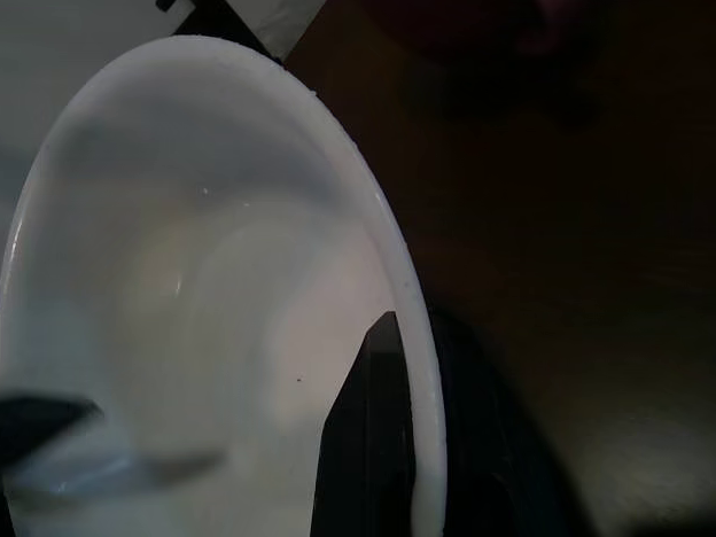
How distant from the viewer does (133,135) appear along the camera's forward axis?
12.1 centimetres

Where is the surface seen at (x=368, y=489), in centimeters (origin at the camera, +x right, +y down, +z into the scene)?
(0.1, 3.0, 6.3)

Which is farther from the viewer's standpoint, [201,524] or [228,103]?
[201,524]

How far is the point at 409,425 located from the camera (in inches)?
2.66

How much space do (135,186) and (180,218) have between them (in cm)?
1.5

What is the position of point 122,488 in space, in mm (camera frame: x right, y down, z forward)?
(-74, 69, 148)

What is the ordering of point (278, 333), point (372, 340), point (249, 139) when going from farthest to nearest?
point (278, 333) > point (249, 139) > point (372, 340)

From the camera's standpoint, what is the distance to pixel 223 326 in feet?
0.49

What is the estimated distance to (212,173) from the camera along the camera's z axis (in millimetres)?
129

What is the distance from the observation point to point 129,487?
0.485 feet

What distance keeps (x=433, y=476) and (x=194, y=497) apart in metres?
0.11

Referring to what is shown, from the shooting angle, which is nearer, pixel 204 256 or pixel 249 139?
pixel 249 139

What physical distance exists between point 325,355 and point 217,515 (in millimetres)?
62

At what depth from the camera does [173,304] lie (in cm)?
15.6

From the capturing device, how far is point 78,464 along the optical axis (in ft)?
0.49

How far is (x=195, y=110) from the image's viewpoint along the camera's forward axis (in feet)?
0.34

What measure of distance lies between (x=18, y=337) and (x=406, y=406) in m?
0.14

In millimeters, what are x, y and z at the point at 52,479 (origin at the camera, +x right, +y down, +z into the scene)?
(-95, 65, 146)

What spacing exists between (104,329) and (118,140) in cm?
6.7

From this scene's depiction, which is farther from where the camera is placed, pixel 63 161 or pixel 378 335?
pixel 63 161

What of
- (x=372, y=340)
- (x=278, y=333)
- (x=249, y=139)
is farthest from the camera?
(x=278, y=333)

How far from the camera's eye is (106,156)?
13.0 cm

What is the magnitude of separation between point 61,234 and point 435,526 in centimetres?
13.8
